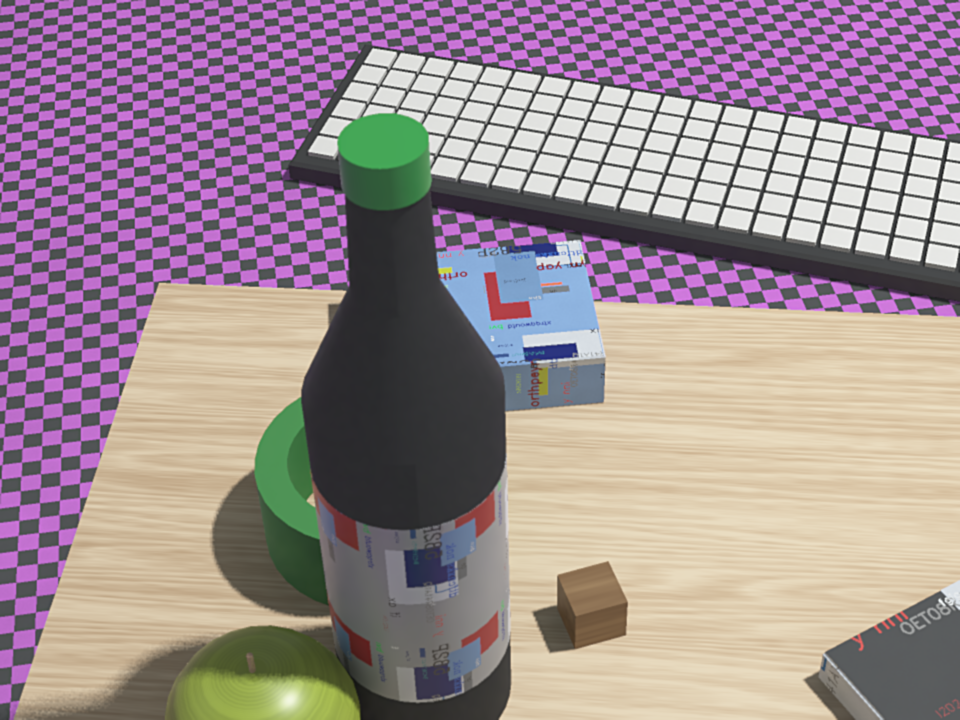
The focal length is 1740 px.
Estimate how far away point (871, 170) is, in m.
1.01
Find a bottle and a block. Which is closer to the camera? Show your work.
Bottle: at (408, 454), depth: about 61.7 cm
Block: at (592, 605), depth: about 77.3 cm
Comparison: 61.7 < 77.3
Closer: bottle
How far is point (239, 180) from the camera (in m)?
1.04
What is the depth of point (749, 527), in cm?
83.5
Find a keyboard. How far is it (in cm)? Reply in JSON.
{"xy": [665, 169], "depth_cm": 101.3}
